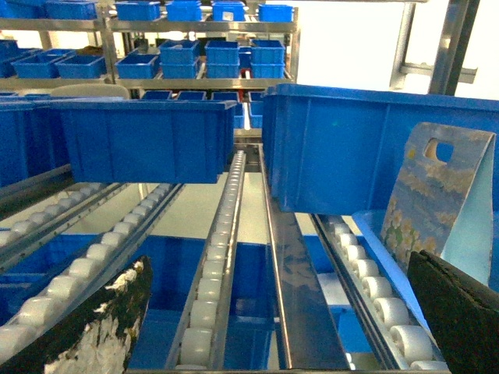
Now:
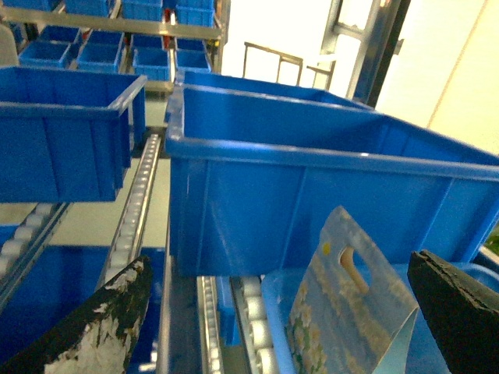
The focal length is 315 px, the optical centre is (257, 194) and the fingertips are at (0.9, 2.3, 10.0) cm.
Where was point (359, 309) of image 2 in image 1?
[445, 174]
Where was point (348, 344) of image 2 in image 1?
[438, 207]
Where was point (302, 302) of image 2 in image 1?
[392, 212]
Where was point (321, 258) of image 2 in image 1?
[407, 164]
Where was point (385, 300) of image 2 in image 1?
[467, 149]
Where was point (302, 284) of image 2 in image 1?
[391, 198]
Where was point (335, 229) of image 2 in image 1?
[418, 135]
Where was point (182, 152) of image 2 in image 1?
[288, 90]
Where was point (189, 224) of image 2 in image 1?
[291, 159]
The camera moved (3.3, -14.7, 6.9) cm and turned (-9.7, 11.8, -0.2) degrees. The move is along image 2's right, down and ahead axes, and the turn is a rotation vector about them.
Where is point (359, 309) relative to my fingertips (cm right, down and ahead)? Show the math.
Match in image 1: (445, 174)
Lens distortion: small
With the camera's turn undone = (445, 174) rotated by (9.7, -11.8, 0.2) degrees = (369, 124)
Disparity in y = 124 − 309 = -185 px
Pixels from centre = 124 − 194 = -70 px
Depth = (focal length × move down − pixels from centre × move ahead) / disparity = (315 × (-14.7) − (-70) × 6.9) / (-185) = (-4630.5 − (-483)) / (-185) = -4147.5 / (-185) = 22.4 cm
Right of the camera = (x − centre x) × depth / focal length = (359 − 257) × 22.4 / 315 = 7.3 cm
Down from the camera = (y − centre y) × depth / focal length = (309 − 194) × 22.4 / 315 = 8.2 cm
From the fingertips = (right, down, depth) − fingertips = (7.3, 8.2, 22.4) − (0.9, 2.3, 10.0) = (6.4, 5.9, 12.4) cm
Is that point where the fingertips would close? no
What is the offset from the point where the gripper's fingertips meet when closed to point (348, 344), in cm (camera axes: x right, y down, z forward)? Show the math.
Match in image 1: (438, 207)
Lens distortion: small
With the camera's turn undone = (438, 207) rotated by (9.7, -11.8, 0.2) degrees = (361, 155)
Disparity in y = 155 − 344 = -189 px
Pixels from centre = 155 − 194 = -39 px
Depth = (focal length × move down − pixels from centre × move ahead) / disparity = (315 × (-14.7) − (-39) × 6.9) / (-189) = (-4630.5 − (-269.1)) / (-189) = -4361.4 / (-189) = 23.1 cm
Right of the camera = (x − centre x) × depth / focal length = (348 − 257) × 23.1 / 315 = 6.7 cm
Down from the camera = (y − centre y) × depth / focal length = (344 − 194) × 23.1 / 315 = 11.0 cm
From the fingertips = (right, down, depth) − fingertips = (6.7, 11.0, 23.1) − (0.9, 2.3, 10.0) = (5.8, 8.7, 13.1) cm
Is that point where the fingertips would close? no
